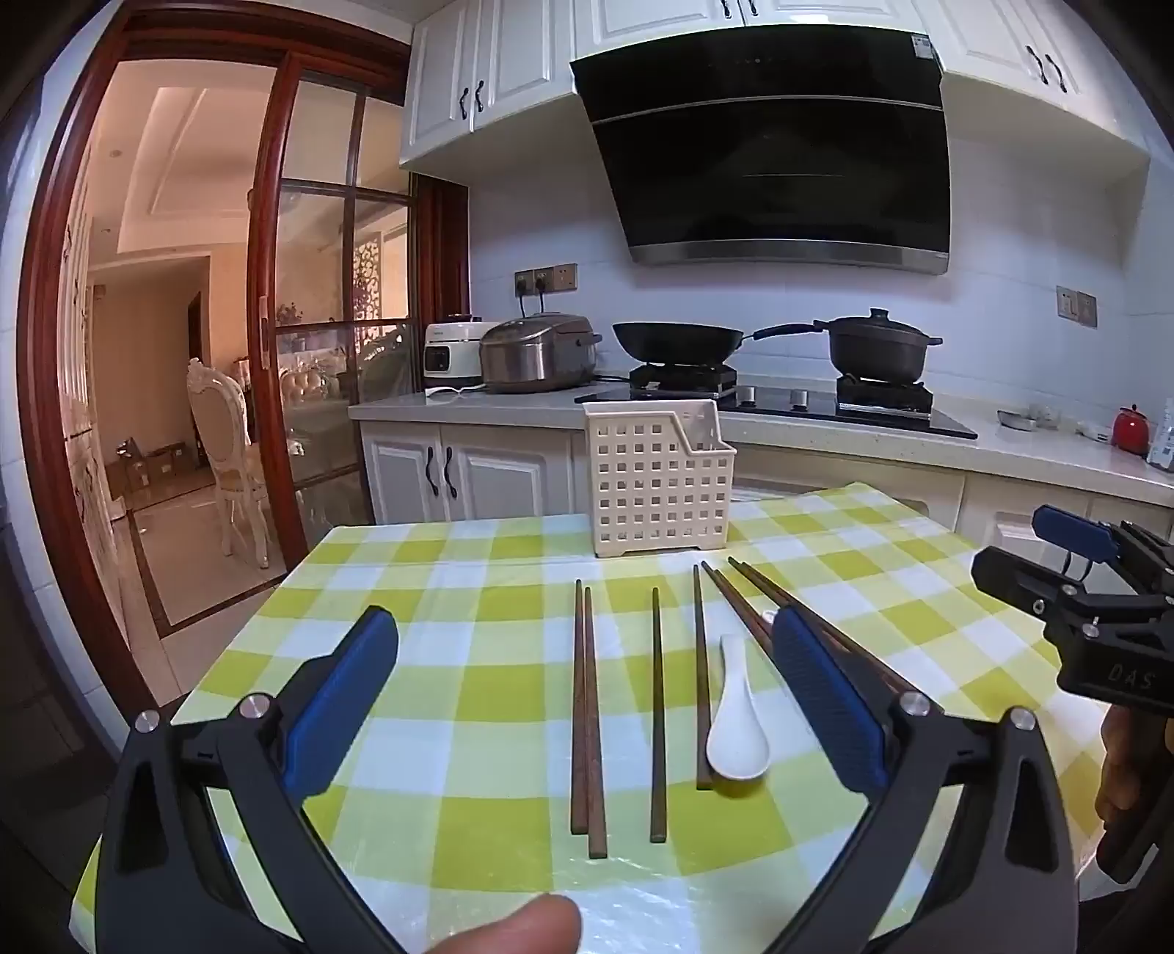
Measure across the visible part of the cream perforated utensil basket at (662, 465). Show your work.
Actual span ≈ 14.3 cm
Opposite edges: (590, 480), (732, 470)
Span in pixels = √((732 - 590)² + (480 - 470)²) = 142 px
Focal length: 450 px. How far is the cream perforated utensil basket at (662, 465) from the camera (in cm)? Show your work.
Depth = focal length · actual span / span in pixels = 450 · 14.3 / 142 = 45.3 cm
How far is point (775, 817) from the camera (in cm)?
16.3
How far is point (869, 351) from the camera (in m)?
0.738
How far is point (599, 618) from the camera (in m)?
0.354
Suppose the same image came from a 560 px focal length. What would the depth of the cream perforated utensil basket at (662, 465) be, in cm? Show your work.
Depth = focal length · actual span / span in pixels = 560 · 14.3 / 142 = 56.4 cm
